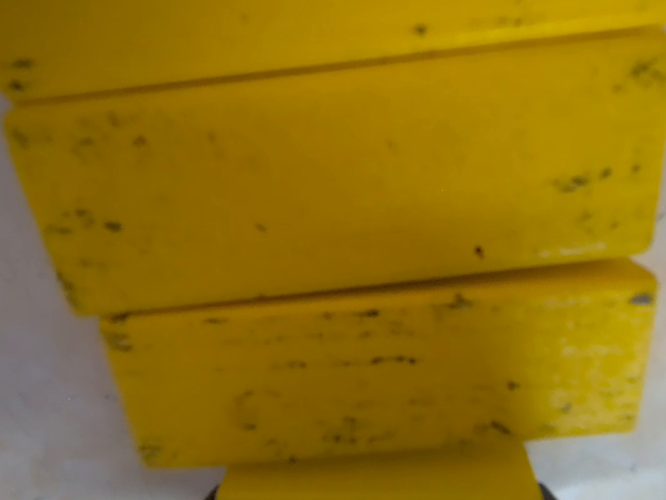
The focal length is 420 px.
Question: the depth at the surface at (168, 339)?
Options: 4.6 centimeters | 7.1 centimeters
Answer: 7.1 centimeters

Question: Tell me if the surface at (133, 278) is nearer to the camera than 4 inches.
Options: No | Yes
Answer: Yes

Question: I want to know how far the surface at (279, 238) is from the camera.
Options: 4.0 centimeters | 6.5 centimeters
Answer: 6.5 centimeters

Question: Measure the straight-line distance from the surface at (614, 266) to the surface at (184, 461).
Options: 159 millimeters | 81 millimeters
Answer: 81 millimeters

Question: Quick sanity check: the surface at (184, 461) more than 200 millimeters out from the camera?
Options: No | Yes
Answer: No

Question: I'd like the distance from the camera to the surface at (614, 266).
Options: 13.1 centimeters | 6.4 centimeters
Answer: 6.4 centimeters

